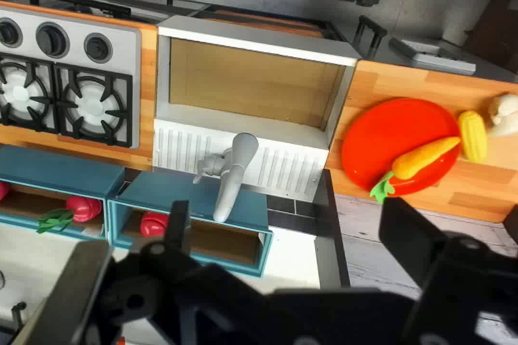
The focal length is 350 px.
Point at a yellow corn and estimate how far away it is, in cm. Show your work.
Location: (473, 136)
Opposite edges: (469, 110), (478, 162)
Size in the image = √((478 - 469)² + (162 - 110)²) = 53 px
Real size ≈ 8.8 cm
Distance from the camera = focal length × real size / size in the image = 350 × 8.8 / 53 = 58.1 cm
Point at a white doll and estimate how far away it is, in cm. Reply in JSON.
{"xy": [508, 116], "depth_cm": 55.5}
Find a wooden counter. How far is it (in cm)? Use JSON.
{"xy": [496, 178], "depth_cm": 62.2}
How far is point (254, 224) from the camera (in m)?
0.578
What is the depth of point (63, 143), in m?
0.767
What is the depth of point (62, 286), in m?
0.094
